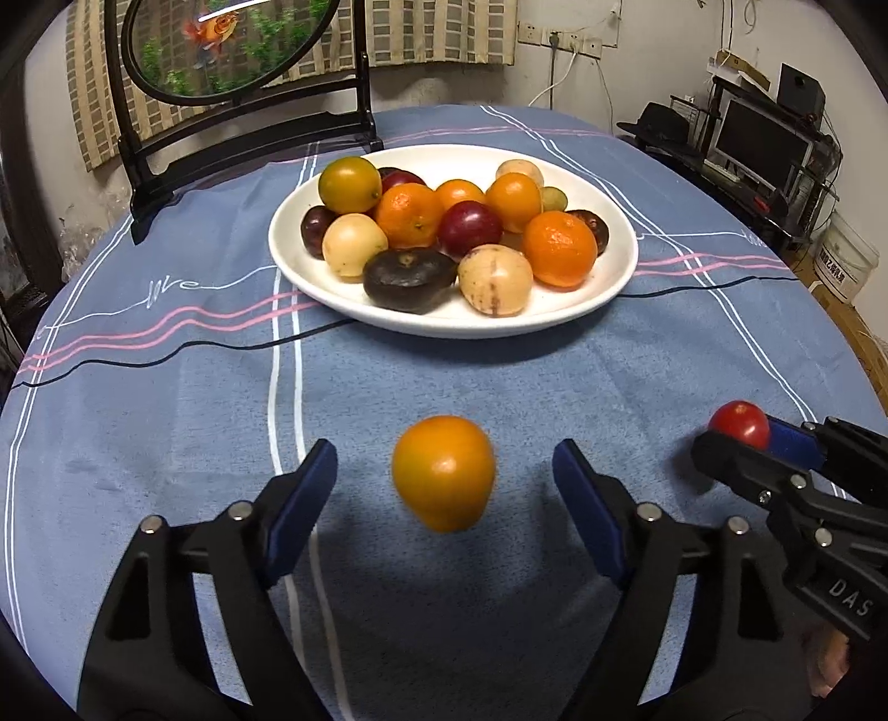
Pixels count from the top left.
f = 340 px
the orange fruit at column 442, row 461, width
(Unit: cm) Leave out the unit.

3.5

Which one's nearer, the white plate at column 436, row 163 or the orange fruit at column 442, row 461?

orange fruit

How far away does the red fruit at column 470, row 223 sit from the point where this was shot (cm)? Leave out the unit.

18.5

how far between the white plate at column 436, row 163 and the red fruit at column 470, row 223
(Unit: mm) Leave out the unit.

153

